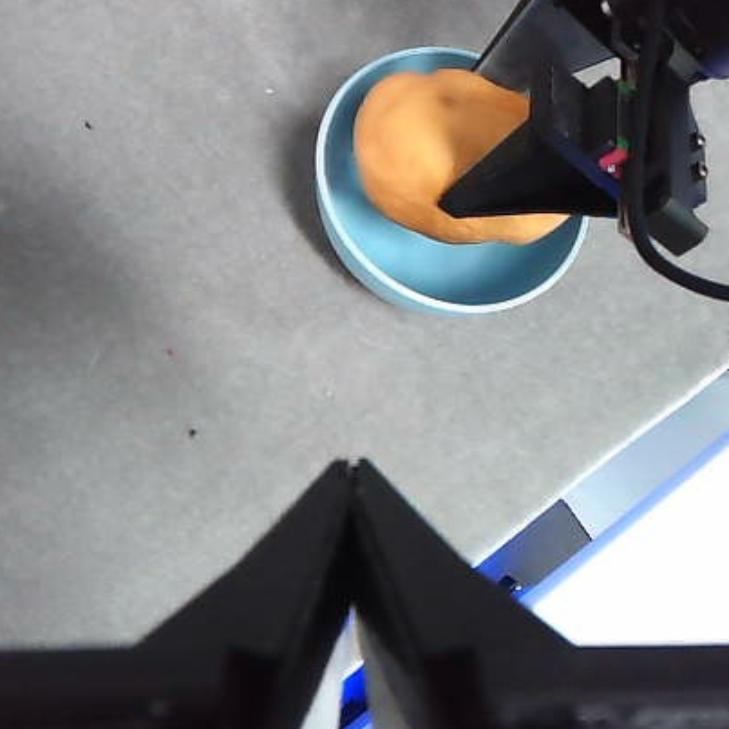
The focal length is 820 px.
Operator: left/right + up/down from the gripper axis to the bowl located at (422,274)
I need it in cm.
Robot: right 3.2, then down 4.0
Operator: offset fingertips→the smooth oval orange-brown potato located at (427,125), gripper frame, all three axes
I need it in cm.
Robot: right 2.8, then up 3.2, then forward 20.7
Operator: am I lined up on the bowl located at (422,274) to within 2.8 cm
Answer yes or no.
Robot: no
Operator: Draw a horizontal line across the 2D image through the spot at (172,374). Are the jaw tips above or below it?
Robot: below
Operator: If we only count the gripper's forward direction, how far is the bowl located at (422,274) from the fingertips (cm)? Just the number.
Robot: 25.5
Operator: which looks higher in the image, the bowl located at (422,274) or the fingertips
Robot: the bowl located at (422,274)
